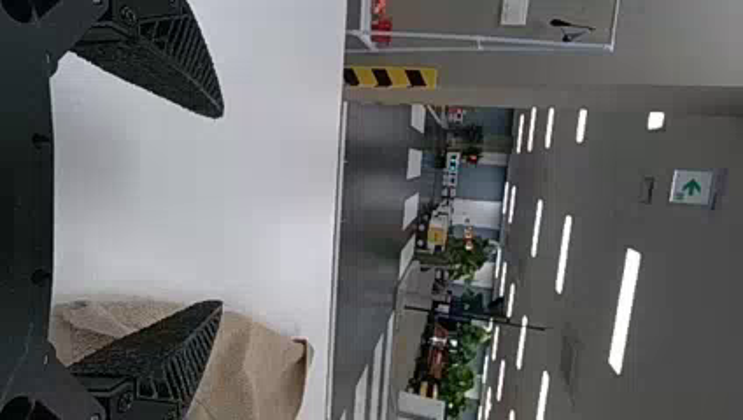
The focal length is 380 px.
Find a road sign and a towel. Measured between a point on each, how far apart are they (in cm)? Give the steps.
Road sign: at (693, 181), depth: about 263.9 cm
Towel: at (251, 389), depth: about 36.8 cm
Gap in the image plane: about 240.4 cm
Depth gap = 263.9 - 36.8 = 227.1 cm
Distance = sqrt(gap in the image plane^2 + depth gap^2) = sqrt(240.4^2 + 227.1^2) = 330.7 cm
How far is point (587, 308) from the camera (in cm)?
488.4
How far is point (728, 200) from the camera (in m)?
2.522
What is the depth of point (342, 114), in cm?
312.6
